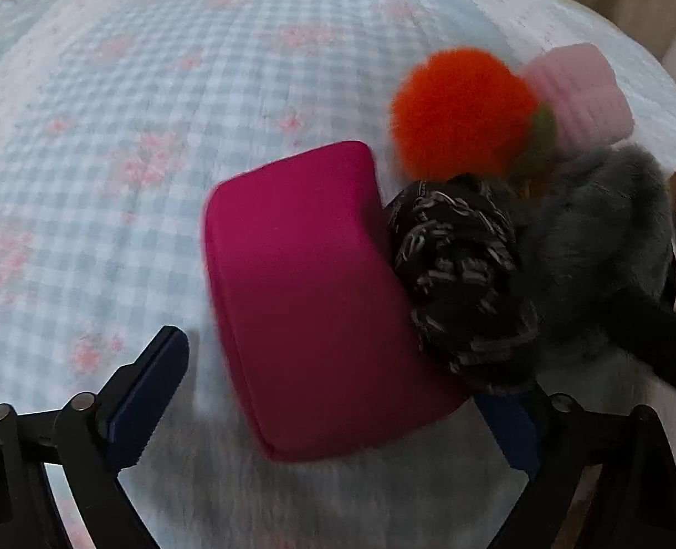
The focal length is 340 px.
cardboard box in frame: No.
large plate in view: No.
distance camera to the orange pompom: 112 millimeters.
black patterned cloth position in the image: [456, 256]
